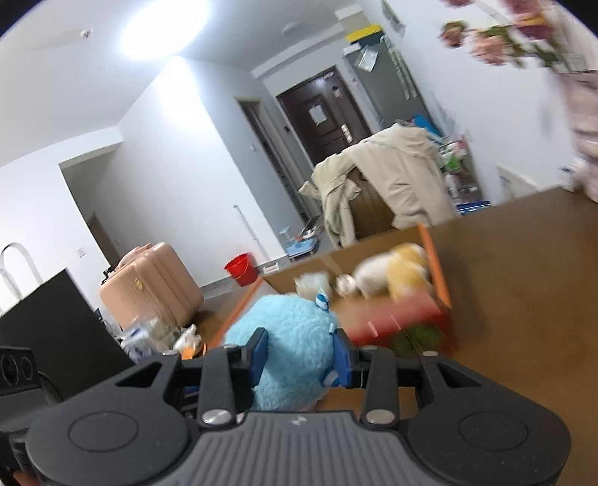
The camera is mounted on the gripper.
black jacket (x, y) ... Not in view
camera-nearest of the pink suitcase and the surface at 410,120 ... The pink suitcase
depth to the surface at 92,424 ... 4.1 centimeters
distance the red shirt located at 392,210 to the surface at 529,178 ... Not in frame
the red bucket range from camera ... 309.3 centimeters
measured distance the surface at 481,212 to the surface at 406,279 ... 29.7 centimeters
